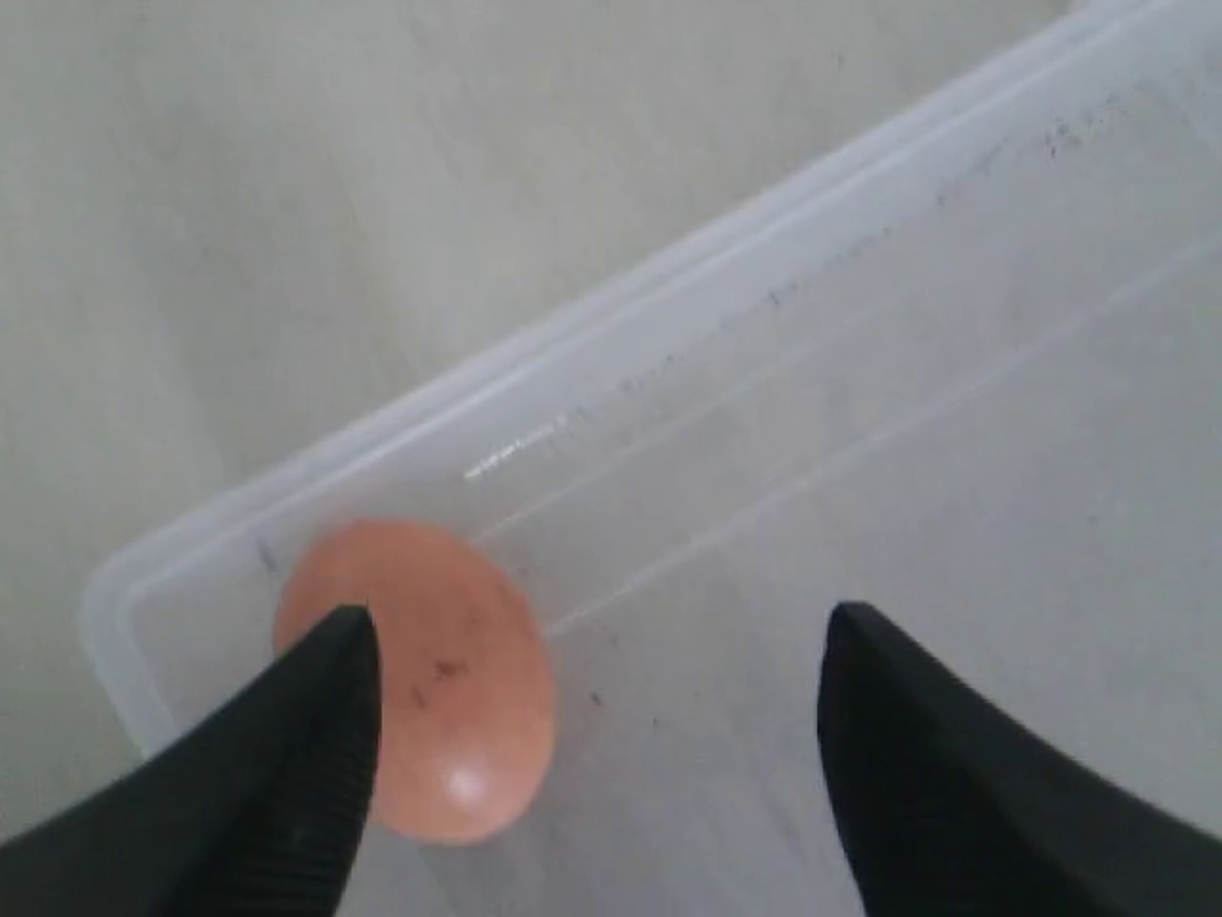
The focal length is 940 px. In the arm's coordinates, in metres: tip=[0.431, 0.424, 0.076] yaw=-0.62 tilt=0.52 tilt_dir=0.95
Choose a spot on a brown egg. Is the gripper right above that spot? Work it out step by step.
Brown egg: at (468, 688)
Where the gripper would land: (597, 634)
Error right in the image ≈ -0.020 m
Error up in the image ≈ -0.005 m
Image right, in the arm's axes = (cos(yaw), sin(yaw)) = (cos(-0.62), sin(-0.62)) = (0.814, -0.581)
Image up, in the arm's axes = (-sin(yaw), cos(yaw)) = (0.581, 0.814)
Move = error right · image right + error up · image up = -0.020 · (0.814, -0.581) + (-0.005) · (0.581, 0.814) = (-0.019, 0.008) m
New position = tip + move = (0.431, 0.424) + (-0.019, 0.008) = (0.412, 0.432) m
Distance to move = √((-0.019)² + 0.008²) = 0.021 m
Lined up (within 0.02 m)? 0.021 ≥ 0.02, so no
